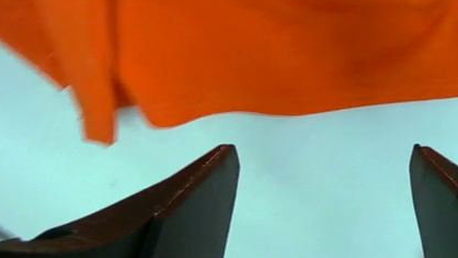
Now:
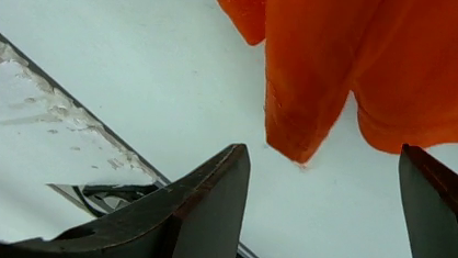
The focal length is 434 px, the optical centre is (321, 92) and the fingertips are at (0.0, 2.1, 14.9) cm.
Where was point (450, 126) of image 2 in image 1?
[211, 97]
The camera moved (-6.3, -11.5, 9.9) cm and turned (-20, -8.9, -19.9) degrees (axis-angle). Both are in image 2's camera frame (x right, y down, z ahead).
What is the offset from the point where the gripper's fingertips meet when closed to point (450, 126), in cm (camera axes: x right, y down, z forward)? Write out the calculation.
In image 1: (211, 97)
Lens distortion: small
With the camera's turn undone = (211, 97) rotated by (20, 8.9, 19.9) degrees = (307, -84)
Shift in y = -84 − 126 = -210 px
Pixels from centre = -84 − 92 = -176 px
Depth = (focal length × move down − pixels from centre × move ahead) ÷ shift = (434 × (-11.5) − (-176) × 9.9) ÷ (-210) = (-4991 − (-1742.4)) ÷ (-210) = -3248.6 ÷ (-210) = 15.5 cm
Right of the camera = (x − centre x) × depth ÷ focal length = (450 − 321) × 15.5 ÷ 434 = 4.6 cm
Down from the camera = (y − centre y) × depth ÷ focal length = (126 − 92) × 15.5 ÷ 434 = 1.2 cm
From the fingertips = (right, down, depth) − fingertips = (4.6, 1.2, 15.5) − (0.0, 2.1, 14.9) = (4.6, -0.9, 0.6) cm
Between the fingers? maybe
